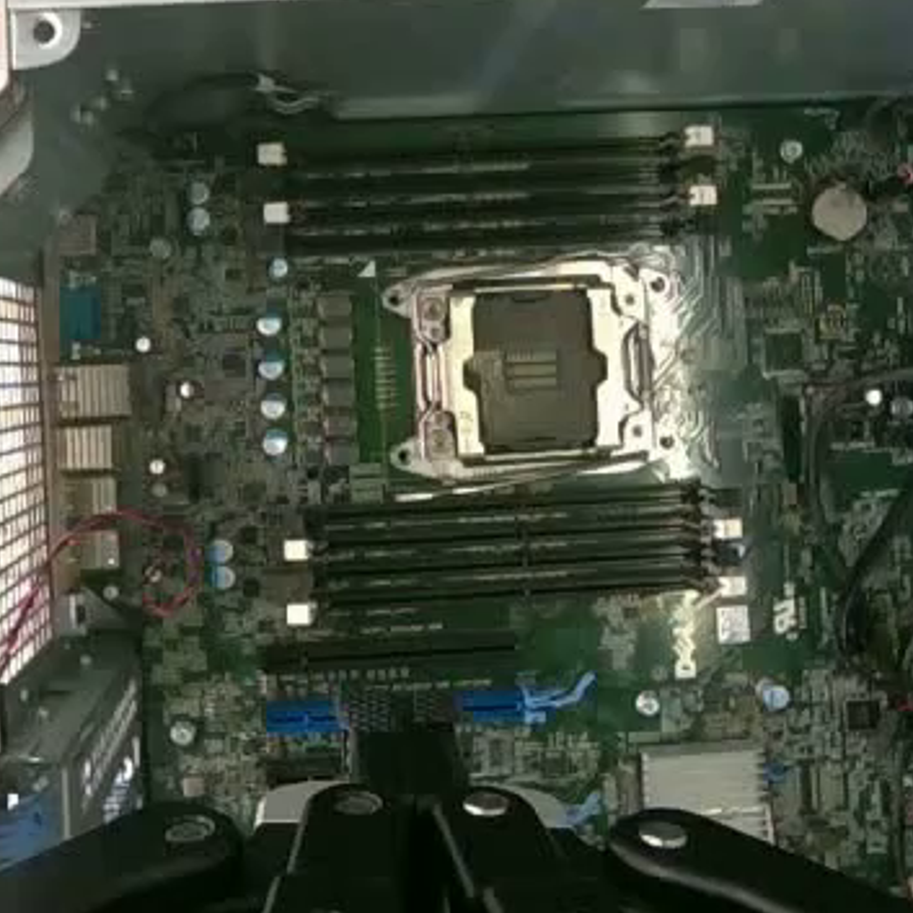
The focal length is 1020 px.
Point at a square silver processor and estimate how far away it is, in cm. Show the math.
Pixel: (536, 358)
Opposite edges: (413, 378), (669, 358)
Span in the image = √((669 - 413)² + (378 - 358)²) = 257 px
True span ≈ 9.2 cm
Depth = focal length · true span / span in the image = 1020 · 9.2 / 257 = 36.5 cm
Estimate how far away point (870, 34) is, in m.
0.279
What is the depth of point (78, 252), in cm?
34.3
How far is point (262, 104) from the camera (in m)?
0.334
